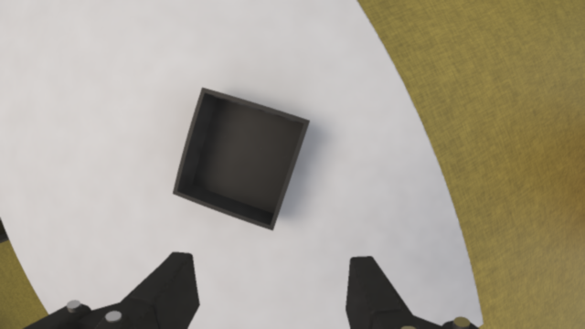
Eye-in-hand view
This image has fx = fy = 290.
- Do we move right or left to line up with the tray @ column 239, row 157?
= left
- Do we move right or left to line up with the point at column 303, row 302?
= right
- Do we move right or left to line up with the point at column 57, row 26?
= left
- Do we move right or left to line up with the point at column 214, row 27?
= left
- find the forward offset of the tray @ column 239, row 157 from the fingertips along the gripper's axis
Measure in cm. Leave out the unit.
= 16.0
